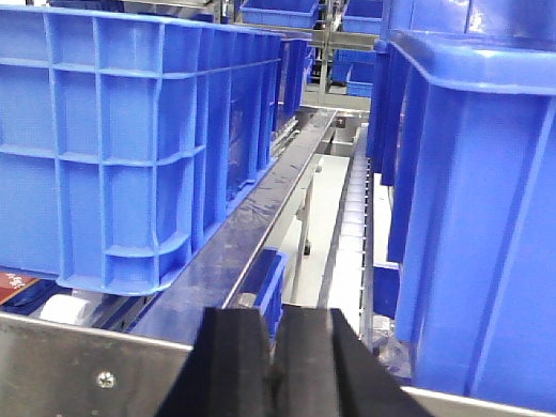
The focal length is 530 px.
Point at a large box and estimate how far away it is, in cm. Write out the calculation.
Location: (123, 135)
Endpoints: (80, 288), (107, 13)
Apparent span = sqrt((107 - 80)^2 + (288 - 13)^2) = 276 px
Physical span ≈ 15.9 cm
Depth = focal length * physical span / apparent span = 530 * 15.9 / 276 = 30.5 cm
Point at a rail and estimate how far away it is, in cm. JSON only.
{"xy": [28, 371], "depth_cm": 26.2}
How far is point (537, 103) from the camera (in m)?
0.218
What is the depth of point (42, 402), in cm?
26.2
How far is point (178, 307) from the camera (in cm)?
29.7
